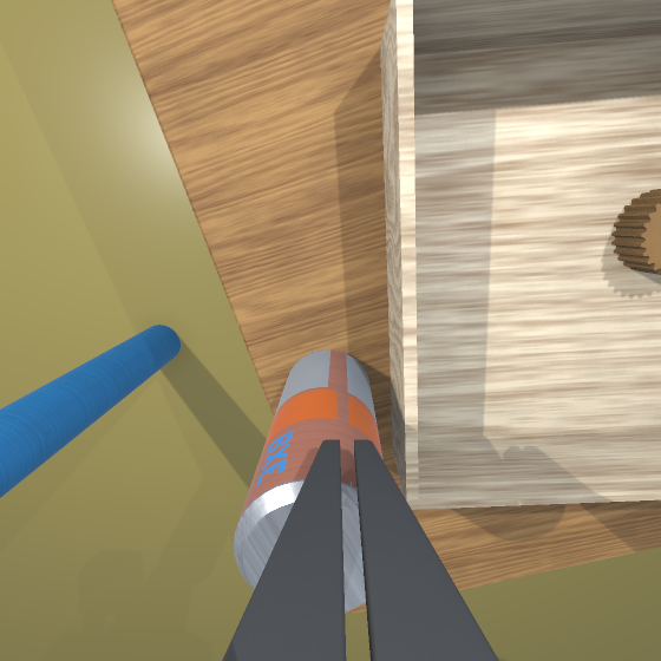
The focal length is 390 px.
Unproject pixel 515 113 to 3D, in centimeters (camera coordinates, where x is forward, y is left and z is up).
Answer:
(20.3, -9.7, 11.3)

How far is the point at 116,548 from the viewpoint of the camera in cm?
109.1

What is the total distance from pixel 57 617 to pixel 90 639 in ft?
0.39

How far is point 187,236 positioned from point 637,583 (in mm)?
1499

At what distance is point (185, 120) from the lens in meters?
0.21

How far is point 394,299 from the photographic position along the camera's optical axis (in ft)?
0.66

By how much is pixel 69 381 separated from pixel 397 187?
24.19 inches

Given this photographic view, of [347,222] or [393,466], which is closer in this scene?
[347,222]

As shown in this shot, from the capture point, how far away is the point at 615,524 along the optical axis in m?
0.27

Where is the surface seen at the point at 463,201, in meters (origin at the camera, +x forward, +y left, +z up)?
(0.215, -0.074, 0.072)

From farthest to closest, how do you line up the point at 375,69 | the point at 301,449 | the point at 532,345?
1. the point at 532,345
2. the point at 375,69
3. the point at 301,449

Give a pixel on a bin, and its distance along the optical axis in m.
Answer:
(521, 250), 0.221 m

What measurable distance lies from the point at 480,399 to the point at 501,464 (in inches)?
1.57

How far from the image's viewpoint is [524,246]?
0.723 ft

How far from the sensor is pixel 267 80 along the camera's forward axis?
204mm

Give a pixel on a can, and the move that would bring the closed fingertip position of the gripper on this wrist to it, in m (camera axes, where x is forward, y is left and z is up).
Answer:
(290, 451), offset (0.012, 0.019, -0.006)

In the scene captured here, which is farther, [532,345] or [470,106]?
[532,345]

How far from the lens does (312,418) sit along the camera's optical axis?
0.15 m

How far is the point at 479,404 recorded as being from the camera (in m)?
0.25
